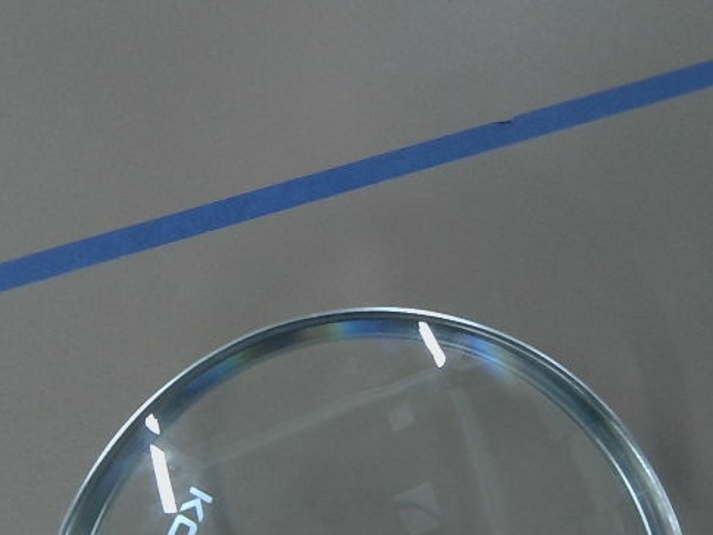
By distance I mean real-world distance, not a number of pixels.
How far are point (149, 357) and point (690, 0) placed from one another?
24.7cm

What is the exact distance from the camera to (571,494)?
226mm

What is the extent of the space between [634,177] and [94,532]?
0.222 metres

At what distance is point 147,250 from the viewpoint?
243mm

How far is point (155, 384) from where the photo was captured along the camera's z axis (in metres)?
0.238

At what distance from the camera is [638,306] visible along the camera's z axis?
0.252 meters

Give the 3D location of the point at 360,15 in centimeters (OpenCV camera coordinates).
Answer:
(0.2, -9.5, 25.9)

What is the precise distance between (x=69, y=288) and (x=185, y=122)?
0.238 feet

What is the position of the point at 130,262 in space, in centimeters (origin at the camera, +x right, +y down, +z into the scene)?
(-8.1, -0.2, 24.3)

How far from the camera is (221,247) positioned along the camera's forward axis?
24.5cm

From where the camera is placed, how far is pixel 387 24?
260mm

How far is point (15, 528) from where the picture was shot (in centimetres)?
23.0

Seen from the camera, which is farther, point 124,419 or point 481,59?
point 481,59

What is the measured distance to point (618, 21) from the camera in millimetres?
266

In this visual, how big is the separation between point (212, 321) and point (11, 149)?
0.095 meters

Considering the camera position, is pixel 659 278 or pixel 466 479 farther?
pixel 659 278

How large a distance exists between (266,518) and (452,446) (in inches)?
2.60

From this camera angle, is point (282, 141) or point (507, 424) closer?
point (507, 424)

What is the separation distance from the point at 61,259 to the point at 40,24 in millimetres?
88

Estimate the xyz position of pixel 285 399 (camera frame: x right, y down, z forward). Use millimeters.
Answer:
(-24, 44, 229)

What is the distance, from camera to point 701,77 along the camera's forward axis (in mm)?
265
